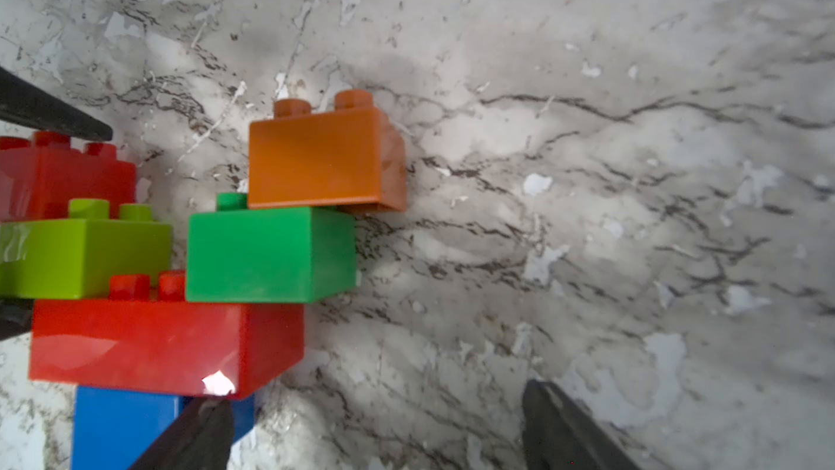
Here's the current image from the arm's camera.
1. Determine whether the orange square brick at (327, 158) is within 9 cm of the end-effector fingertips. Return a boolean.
True
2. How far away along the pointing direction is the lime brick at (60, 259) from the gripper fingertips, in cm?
2
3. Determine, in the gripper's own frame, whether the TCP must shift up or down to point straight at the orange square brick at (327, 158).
up
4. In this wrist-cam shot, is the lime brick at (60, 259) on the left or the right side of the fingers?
left
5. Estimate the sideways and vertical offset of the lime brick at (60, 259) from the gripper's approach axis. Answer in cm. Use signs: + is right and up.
[-8, 3]
